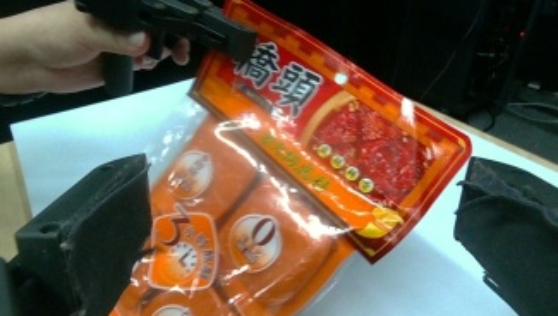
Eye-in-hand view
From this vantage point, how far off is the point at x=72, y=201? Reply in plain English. Close to 7.2 cm.
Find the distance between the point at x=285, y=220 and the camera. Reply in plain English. Its depth is about 23.6 cm.
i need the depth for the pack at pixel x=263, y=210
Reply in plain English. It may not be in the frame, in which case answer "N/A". Maybe 24.2 cm.
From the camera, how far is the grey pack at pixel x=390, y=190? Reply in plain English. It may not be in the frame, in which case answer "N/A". N/A
